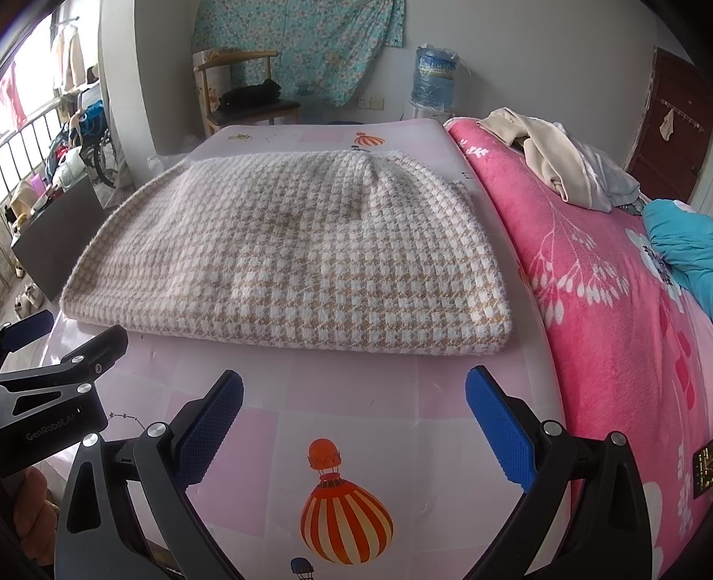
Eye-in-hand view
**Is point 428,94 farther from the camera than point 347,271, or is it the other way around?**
Point 428,94

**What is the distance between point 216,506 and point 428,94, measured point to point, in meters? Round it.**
1.80 metres

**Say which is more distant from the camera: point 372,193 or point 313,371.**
Point 372,193

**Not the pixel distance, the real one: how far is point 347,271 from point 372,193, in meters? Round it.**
0.12 metres

